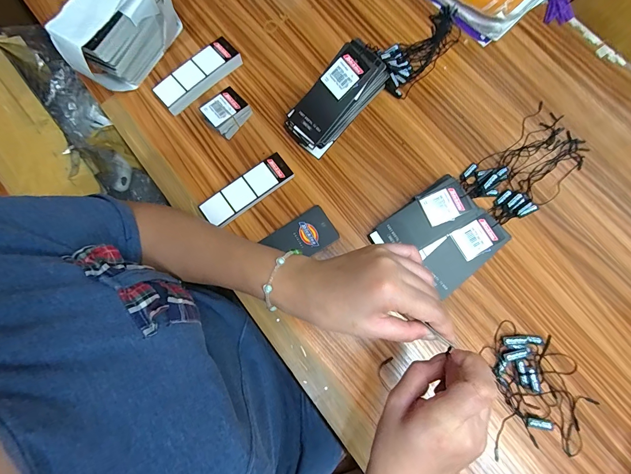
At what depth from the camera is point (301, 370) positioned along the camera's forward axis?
37.2cm

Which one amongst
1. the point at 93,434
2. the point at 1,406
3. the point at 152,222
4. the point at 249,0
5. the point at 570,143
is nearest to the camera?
the point at 1,406

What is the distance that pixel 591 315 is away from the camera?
37.5 centimetres

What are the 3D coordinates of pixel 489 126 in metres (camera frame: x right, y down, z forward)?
(0.233, -0.147, 0.423)

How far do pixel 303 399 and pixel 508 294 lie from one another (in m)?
0.306

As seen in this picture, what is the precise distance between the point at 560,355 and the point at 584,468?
114mm

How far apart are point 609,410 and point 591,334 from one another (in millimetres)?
82

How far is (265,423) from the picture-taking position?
29.7 cm

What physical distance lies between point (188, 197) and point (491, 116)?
41.7 centimetres

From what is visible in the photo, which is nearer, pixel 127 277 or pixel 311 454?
pixel 127 277

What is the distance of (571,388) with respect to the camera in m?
0.357

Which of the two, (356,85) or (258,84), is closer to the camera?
(356,85)

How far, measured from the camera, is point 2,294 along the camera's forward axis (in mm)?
168

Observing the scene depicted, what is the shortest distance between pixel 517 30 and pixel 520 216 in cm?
27.5

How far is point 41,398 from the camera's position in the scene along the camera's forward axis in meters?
0.157

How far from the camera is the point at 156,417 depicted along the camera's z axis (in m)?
0.200

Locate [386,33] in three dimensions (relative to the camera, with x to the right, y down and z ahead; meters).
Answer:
(0.103, -0.295, 0.460)

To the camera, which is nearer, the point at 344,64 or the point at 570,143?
the point at 344,64

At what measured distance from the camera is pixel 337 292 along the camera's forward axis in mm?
233

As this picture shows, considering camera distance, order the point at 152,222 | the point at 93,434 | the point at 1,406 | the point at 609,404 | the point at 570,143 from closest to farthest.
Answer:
the point at 1,406 → the point at 93,434 → the point at 152,222 → the point at 609,404 → the point at 570,143

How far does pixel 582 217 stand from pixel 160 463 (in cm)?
50.6

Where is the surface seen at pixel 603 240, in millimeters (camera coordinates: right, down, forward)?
(361, 5, 396)

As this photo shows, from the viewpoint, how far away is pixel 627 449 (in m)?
0.345
